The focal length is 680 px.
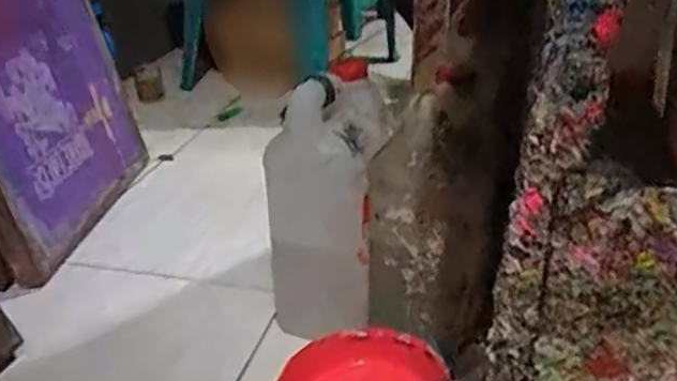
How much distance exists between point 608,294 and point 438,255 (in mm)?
348

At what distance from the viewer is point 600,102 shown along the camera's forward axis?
1.160ft

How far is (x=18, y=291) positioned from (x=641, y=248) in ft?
2.96

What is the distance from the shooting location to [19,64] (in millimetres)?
1093

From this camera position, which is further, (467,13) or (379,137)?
(467,13)

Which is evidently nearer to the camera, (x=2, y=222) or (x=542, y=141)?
(x=542, y=141)

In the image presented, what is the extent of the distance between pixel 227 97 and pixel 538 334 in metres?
1.33

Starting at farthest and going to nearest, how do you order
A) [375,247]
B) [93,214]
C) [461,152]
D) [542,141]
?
[93,214] > [375,247] > [461,152] > [542,141]

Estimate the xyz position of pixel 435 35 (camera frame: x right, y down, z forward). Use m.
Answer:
(0.145, -0.232, 1.026)

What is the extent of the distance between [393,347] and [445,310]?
3.38 inches

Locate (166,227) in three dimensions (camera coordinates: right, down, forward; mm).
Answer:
(-279, 60, 1110)

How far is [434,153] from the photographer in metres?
0.69

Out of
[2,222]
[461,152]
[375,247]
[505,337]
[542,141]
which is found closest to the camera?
[542,141]

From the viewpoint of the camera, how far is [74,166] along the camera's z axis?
1057mm

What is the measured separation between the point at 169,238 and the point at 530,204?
0.80 m

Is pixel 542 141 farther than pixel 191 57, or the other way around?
pixel 191 57

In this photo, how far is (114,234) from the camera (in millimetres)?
1062

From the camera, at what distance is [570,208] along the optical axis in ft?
1.25

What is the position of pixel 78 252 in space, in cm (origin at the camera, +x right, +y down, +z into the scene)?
(-39.1, 9.3, 102.8)

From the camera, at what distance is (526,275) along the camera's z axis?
41.7 centimetres

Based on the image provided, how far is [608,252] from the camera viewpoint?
15.15 inches

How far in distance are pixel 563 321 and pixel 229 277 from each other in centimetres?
64.4

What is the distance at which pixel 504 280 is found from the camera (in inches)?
16.71
